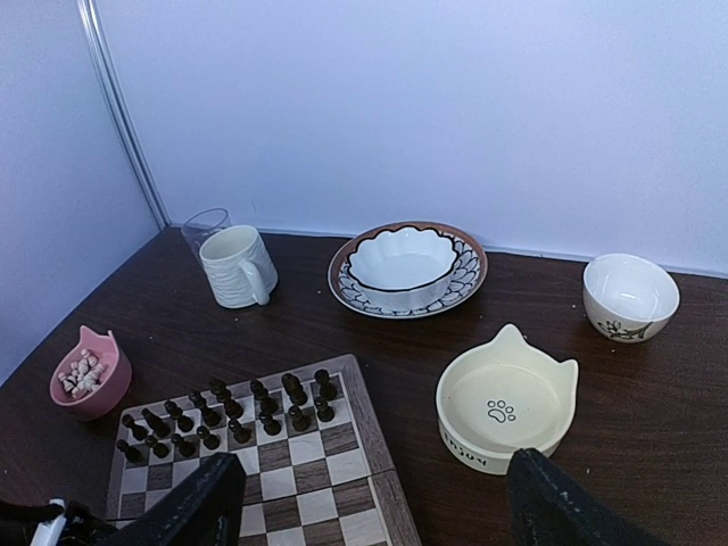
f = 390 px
Relative to the camera, the point at column 565, row 133 sits at a depth of 0.439 metres.
From the lens, the pink dish at column 85, row 377 is about 0.417 metres away.
For the point at column 166, row 166 versus the point at column 396, row 529, closer to the camera is the point at column 396, row 529.
The point at column 152, row 502 has a depth from the camera of 0.275 metres.
The point at column 534, row 38 appears at a camera distance of 0.384 metres.
The distance from the camera to the point at column 109, row 40 is 0.596 metres.
Looking through the camera, the point at column 453, row 159 is about 0.526 metres away.
